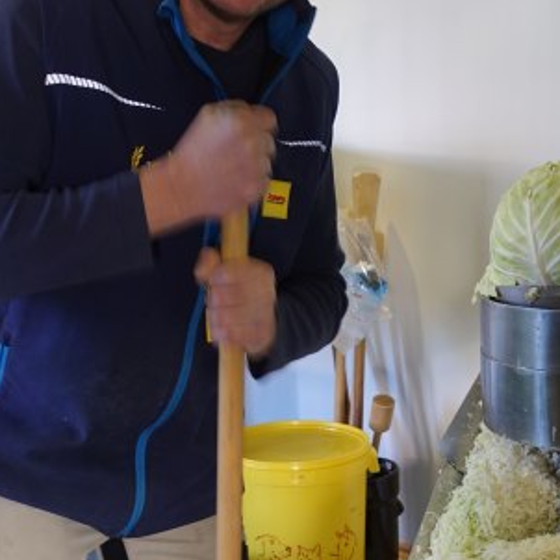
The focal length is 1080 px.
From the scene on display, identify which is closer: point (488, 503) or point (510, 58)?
point (488, 503)

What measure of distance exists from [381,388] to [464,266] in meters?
0.56

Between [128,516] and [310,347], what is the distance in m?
0.39

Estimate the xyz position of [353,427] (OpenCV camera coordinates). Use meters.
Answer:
(0.22, 0.44, 3.23)

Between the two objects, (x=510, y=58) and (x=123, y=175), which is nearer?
(x=123, y=175)

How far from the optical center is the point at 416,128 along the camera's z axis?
340 cm

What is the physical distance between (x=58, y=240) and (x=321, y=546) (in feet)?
6.06

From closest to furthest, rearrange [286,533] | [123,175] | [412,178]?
[123,175]
[286,533]
[412,178]

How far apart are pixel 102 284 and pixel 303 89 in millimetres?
450

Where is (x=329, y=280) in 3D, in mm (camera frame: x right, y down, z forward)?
(81, 2, 1792)

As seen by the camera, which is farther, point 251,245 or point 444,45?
point 444,45

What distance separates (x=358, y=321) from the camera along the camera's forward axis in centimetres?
332

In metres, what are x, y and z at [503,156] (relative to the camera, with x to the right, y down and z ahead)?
(0.64, -0.36, 3.16)

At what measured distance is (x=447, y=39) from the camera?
3.27 m

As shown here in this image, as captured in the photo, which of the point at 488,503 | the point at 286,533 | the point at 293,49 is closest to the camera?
the point at 293,49

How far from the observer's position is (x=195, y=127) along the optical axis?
1.26 m

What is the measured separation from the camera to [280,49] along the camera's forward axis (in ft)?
5.15

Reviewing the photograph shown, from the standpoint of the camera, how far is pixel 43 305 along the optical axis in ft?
4.68

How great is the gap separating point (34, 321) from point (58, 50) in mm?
352

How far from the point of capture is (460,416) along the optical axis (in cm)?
216

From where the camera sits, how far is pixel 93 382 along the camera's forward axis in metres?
1.44

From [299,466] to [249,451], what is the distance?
219 mm

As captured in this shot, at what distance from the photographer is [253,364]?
1.65 meters
